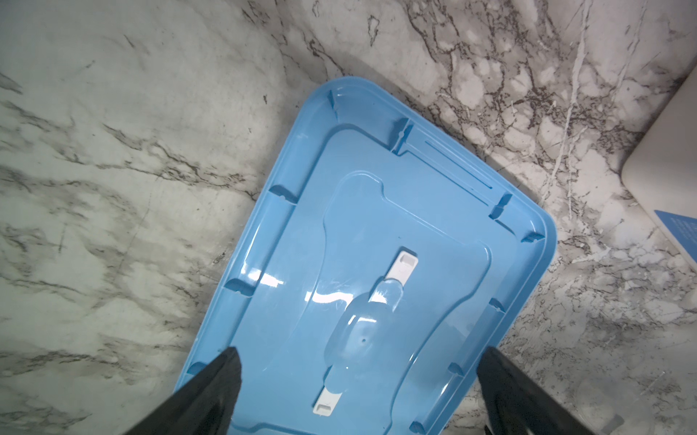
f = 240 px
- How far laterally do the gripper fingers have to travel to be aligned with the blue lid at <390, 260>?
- right: 29 millimeters
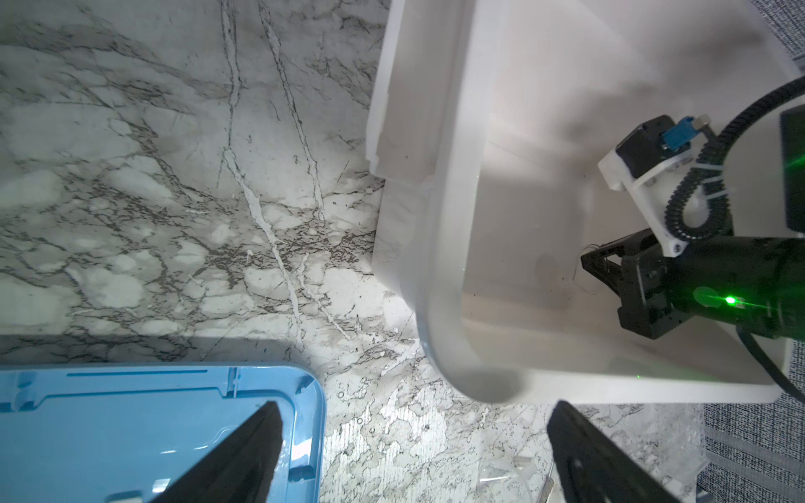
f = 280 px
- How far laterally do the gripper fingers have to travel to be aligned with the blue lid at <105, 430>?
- left: 198 millimeters
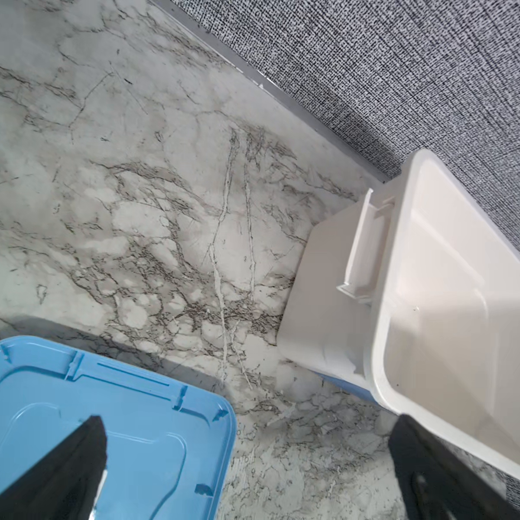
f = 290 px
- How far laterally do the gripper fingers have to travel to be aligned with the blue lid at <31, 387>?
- left: 180 millimeters
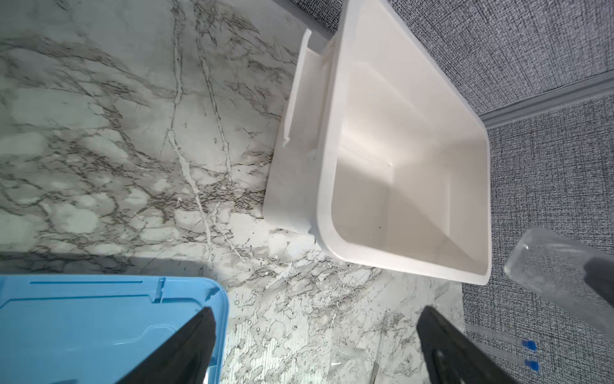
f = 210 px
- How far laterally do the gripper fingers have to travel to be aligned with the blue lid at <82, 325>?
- left: 203 millimeters
